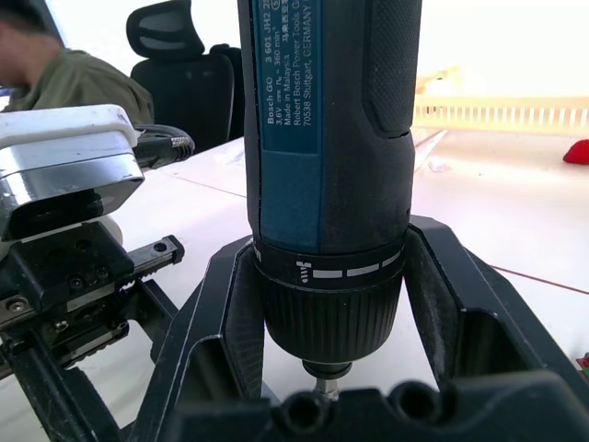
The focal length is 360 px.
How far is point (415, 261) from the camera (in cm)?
7.9
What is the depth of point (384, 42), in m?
0.062
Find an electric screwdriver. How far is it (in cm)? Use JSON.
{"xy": [329, 64], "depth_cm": 6.2}
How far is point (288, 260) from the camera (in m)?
0.076
